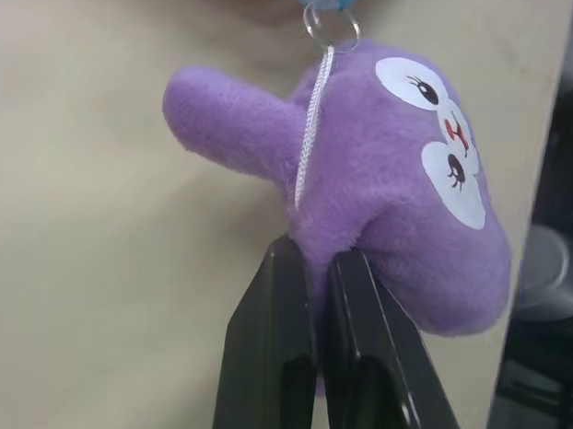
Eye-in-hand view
Estimate depth: pixel <461, 290>. Give it in cm.
9 cm
What's the range from the camera to pixel <324, 107>? Give it in cm.
9 cm
From the camera's point of view, which is nearer: pixel <321, 95> or pixel <371, 325>?
Pixel <371, 325>
Find the distance between pixel <325, 167> and the camera. Give it in cm.
9 cm
Guess how far pixel <391, 321> is from the lens. Give it in cm.
7 cm
distance camera pixel <331, 86>
Give it in cm.
9 cm
need distance pixel <325, 167> to pixel <461, 290>
Give it in cm.
5 cm
